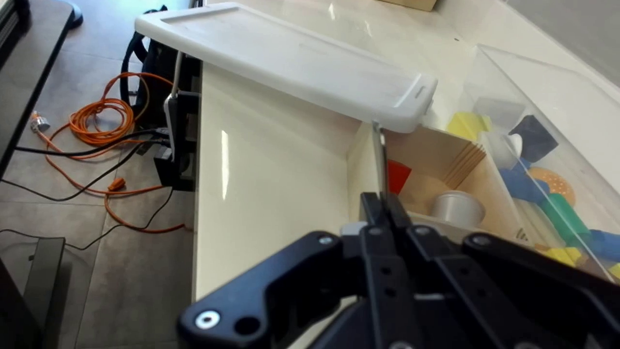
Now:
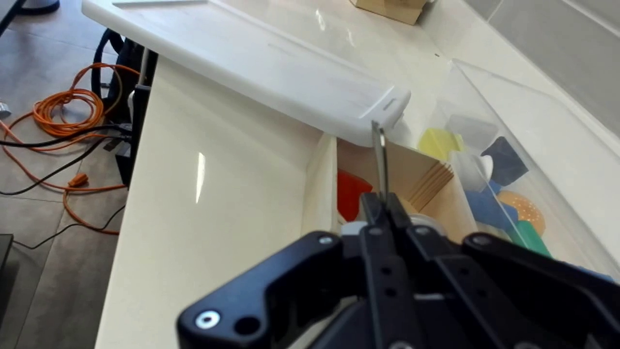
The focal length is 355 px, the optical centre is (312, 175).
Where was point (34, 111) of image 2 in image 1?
[70, 122]
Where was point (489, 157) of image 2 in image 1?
[518, 135]
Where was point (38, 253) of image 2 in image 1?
[87, 253]
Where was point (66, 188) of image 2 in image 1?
[106, 192]
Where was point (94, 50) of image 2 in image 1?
[121, 61]
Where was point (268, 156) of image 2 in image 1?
[311, 148]
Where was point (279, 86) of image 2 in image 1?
[318, 83]
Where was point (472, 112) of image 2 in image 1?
[499, 94]
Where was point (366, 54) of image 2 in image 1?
[388, 44]
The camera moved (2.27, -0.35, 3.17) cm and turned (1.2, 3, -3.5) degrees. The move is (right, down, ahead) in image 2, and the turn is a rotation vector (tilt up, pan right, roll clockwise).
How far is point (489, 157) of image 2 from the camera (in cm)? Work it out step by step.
Match in image 1: (518, 135)
Lens distortion: small
With the camera's turn undone = (518, 135) rotated by (-1.2, -3, 3.5) degrees = (495, 155)
Disparity in x = 495 − 489 = 6 px, too small to triangulate
Depth ≈ 35.6 cm
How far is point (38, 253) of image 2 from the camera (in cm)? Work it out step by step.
Match in image 1: (87, 253)
Lens distortion: small
With the camera's turn undone = (87, 253) rotated by (-1.2, -3, 3.5) degrees = (54, 249)
Disparity in x = 54 − 38 = 16 px
Pixels from centre = 54 − 312 = -258 px
Depth = (focal length × move right − pixels from centre × move ahead) / disparity = (355 × 2.27 − (-258) × 3.17) / 16 = (805.85 − (-817.86)) / 16 = 1623.71 / 16 = 101.5 cm
